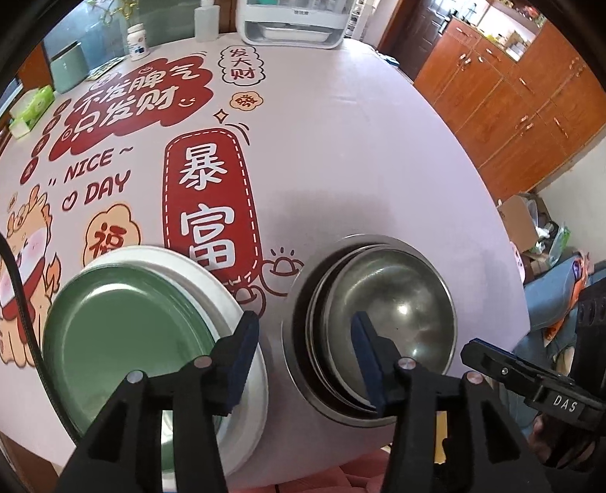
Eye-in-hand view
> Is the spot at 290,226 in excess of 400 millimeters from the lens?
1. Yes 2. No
2.
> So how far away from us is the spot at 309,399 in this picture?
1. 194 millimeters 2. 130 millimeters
2.
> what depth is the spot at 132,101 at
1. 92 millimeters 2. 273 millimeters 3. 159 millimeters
2.
